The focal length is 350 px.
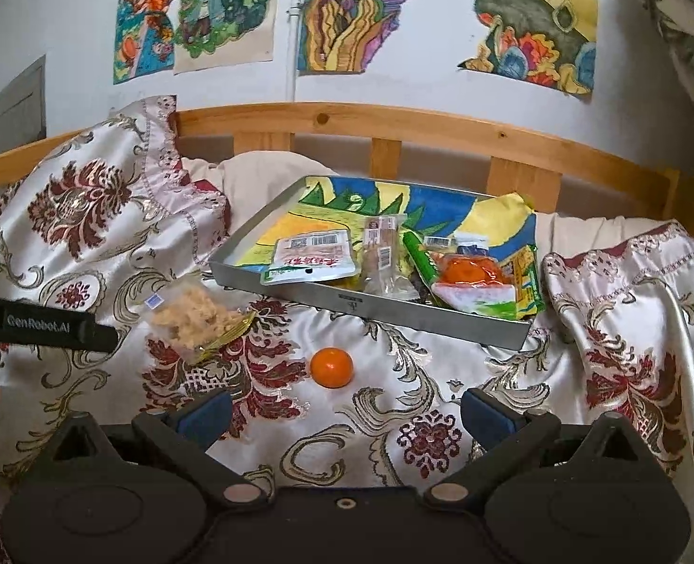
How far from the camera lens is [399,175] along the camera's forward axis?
0.55 metres

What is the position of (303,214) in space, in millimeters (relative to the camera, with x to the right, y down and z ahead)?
(-64, -101, 516)

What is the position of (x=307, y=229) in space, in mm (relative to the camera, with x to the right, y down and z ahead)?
(-55, -73, 485)

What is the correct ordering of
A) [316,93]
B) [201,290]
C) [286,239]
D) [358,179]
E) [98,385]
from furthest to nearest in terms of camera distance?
[316,93] → [358,179] → [286,239] → [201,290] → [98,385]

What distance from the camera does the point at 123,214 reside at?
17.47 inches

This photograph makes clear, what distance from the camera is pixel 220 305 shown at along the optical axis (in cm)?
32.1

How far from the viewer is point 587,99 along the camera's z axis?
431mm

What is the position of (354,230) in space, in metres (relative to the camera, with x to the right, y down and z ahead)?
(0.009, -0.068, 0.468)

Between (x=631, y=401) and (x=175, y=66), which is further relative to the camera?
(x=175, y=66)

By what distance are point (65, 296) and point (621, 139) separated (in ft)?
2.68

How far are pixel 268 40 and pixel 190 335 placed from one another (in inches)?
22.40

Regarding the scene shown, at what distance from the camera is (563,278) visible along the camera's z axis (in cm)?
32.6

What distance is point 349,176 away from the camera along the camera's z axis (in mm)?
574

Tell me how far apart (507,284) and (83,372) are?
1.269ft

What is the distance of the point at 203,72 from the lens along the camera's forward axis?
24.02 inches

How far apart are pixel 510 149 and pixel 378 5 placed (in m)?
0.34

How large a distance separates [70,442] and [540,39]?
0.69 metres

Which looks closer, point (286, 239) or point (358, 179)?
point (286, 239)

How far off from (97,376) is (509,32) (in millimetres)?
717

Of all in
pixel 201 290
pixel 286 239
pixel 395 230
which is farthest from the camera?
pixel 286 239

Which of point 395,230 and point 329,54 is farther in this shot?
point 329,54

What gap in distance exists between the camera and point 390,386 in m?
0.26

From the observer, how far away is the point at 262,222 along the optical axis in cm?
47.6
